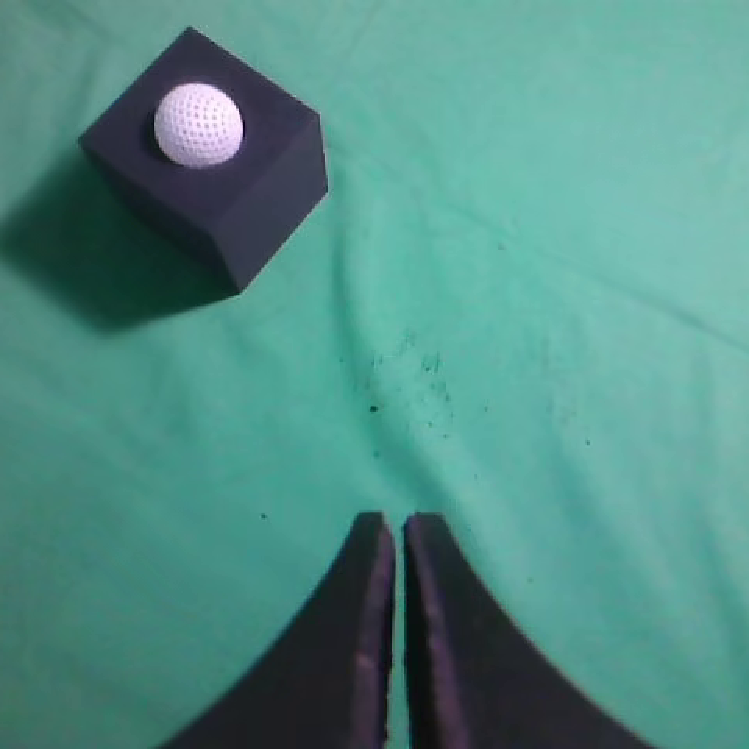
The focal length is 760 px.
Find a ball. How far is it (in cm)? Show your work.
Position in the image: (195, 124)
Edges: (155, 125), (242, 125)
Size in pixels = 242 - 155 = 87 px
Real size ~ 3.9 cm
Distance = focal length * real size / size in pixels = 760 * 3.9 / 87 = 34.1 cm
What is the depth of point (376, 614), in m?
0.087
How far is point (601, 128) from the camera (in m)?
0.459
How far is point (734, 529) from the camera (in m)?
0.397
